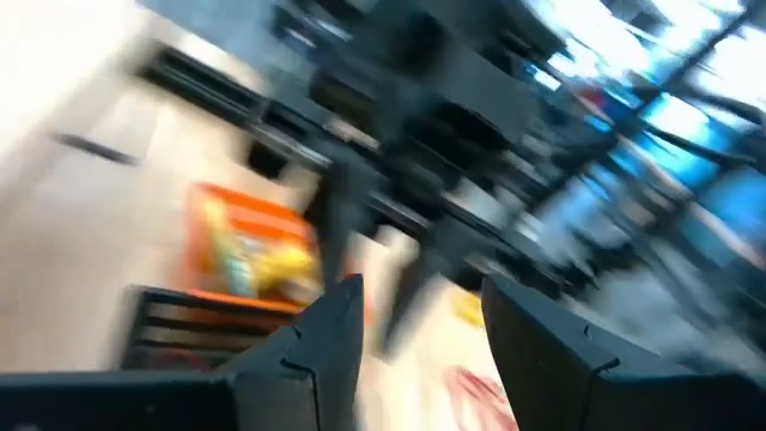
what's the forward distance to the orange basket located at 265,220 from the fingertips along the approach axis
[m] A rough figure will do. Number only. 0.25
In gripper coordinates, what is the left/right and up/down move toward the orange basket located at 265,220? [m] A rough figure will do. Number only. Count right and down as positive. (-0.13, 0.07)
